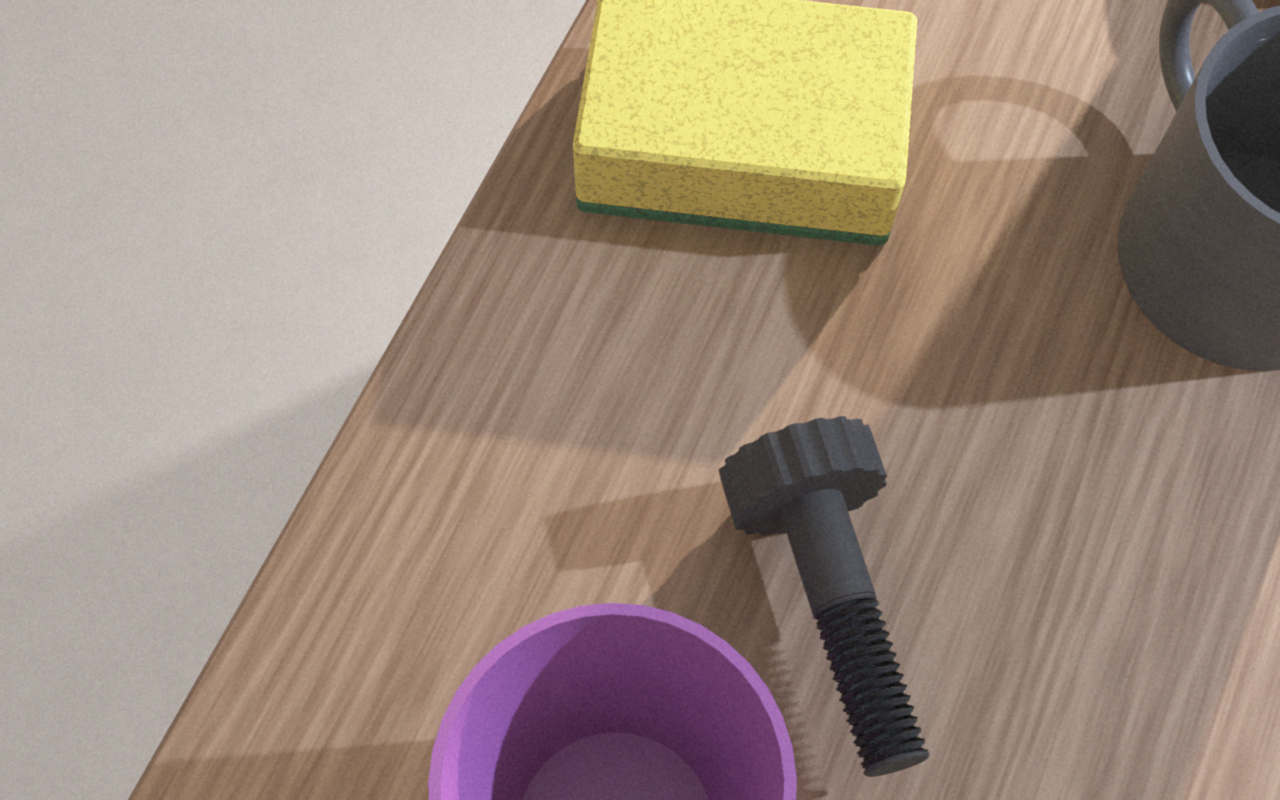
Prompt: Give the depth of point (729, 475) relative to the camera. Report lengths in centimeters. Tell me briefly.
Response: Maybe 47.7 cm.

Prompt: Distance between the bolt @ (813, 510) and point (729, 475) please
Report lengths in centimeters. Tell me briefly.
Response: Looks like 2.7 cm.

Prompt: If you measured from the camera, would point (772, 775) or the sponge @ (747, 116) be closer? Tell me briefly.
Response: Point (772, 775) is in front.

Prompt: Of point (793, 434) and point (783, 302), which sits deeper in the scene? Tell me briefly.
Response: The farther one is point (783, 302).

